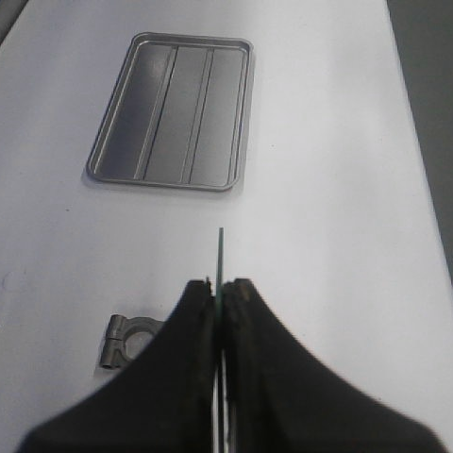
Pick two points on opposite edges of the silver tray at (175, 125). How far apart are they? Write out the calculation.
Actual size ≈ 14.8 cm
Opposite edges: (108, 106), (247, 116)
Apparent size = √((247 - 108)² + (116 - 106)²) = 139 px
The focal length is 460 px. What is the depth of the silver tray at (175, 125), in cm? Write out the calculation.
Depth = focal length · actual size / apparent size = 460 · 14.8 / 139 = 49.0 cm
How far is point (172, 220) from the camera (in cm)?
41.6
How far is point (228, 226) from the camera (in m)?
0.412
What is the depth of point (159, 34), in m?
0.570
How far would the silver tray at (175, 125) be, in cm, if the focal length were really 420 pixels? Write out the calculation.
Depth = focal length · actual size / apparent size = 420 · 14.8 / 139 = 44.7 cm
